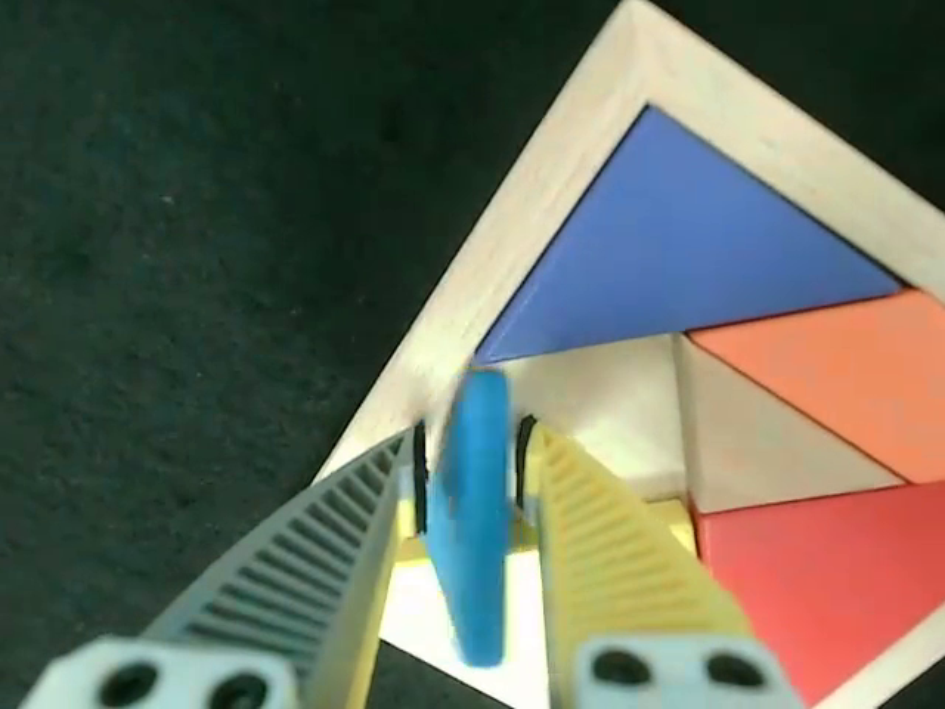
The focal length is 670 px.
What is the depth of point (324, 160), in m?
0.115
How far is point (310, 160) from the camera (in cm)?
11.5
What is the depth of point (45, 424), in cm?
13.9
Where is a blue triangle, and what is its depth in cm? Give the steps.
Pixel: (677, 242)
Opposite edges: (652, 107), (689, 327)
Size in the image = sqrt((689 - 652)^2 + (327 - 107)^2) = 223 px
Real size: about 3.8 cm
Distance = focal length * real size / size in the image = 670 * 3.8 / 223 = 11.4 cm
